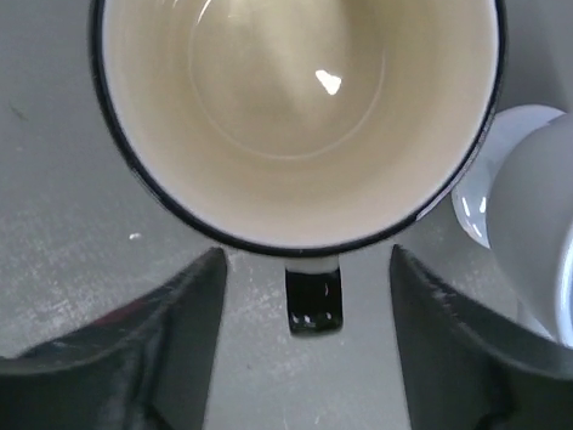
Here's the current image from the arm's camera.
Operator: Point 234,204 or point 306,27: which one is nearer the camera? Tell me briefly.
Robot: point 234,204
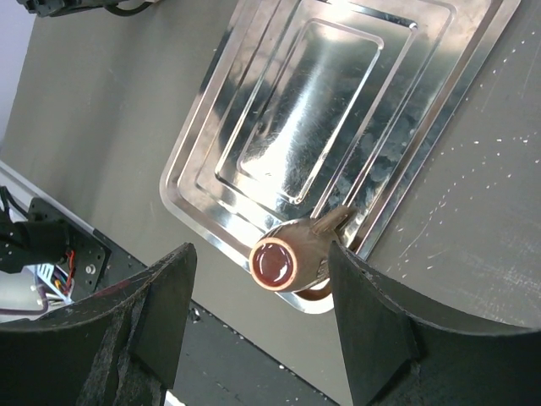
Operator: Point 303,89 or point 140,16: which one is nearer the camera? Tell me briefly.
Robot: point 303,89
